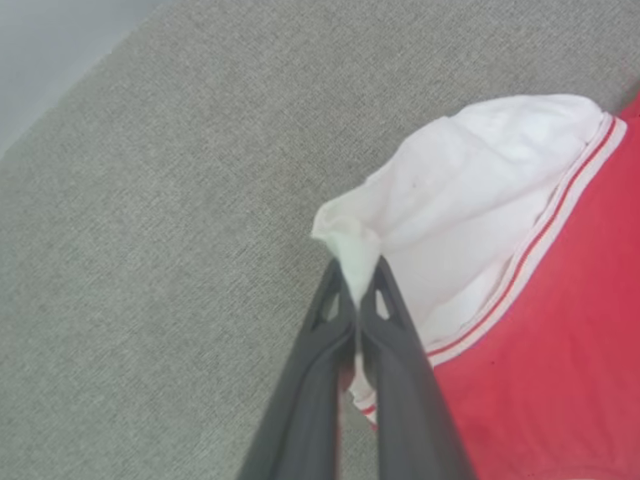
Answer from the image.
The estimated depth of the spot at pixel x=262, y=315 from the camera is 21.2 centimeters.
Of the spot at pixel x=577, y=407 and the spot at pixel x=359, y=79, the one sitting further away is the spot at pixel x=359, y=79.
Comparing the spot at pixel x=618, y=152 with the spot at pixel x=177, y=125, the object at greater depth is the spot at pixel x=177, y=125.
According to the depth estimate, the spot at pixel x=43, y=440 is 22.9 centimeters from the camera.
